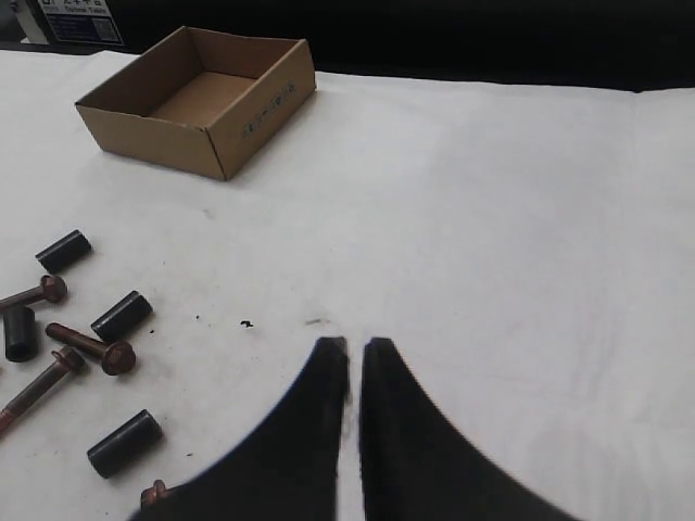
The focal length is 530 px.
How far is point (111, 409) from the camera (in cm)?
31.0
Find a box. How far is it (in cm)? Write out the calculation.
Position in the image: (251, 124)
Edge pixels: (90, 92), (294, 113)
Apparent span = √((294 − 90)² + (113 − 92)²) = 205 px
Real span ≈ 18.2 cm
Distance from the camera = focal length × real span / apparent span = 530 × 18.2 / 205 = 47.1 cm
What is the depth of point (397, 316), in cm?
32.8
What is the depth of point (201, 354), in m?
0.329
